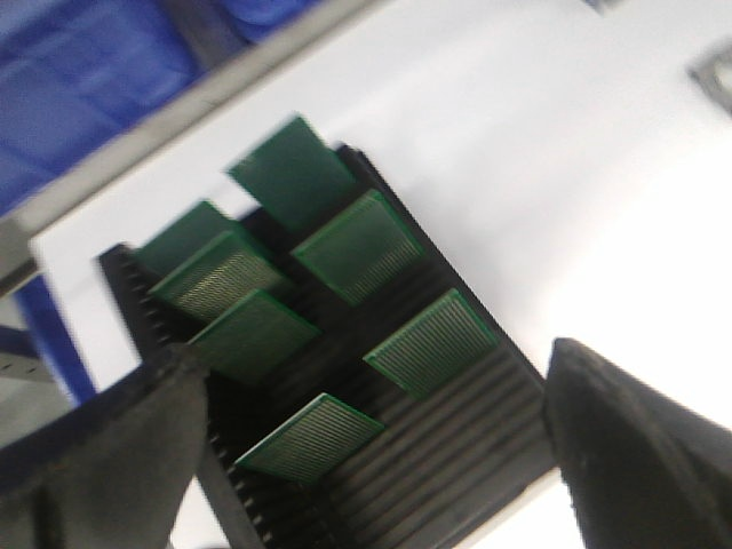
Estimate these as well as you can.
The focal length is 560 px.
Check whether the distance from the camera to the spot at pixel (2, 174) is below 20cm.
nope
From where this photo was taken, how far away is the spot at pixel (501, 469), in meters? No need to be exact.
0.32m
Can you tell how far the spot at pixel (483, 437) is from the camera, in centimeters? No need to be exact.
33cm
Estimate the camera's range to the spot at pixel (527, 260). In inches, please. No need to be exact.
15in
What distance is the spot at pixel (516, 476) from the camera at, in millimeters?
319mm
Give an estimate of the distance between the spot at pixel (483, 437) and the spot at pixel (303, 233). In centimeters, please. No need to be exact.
18cm
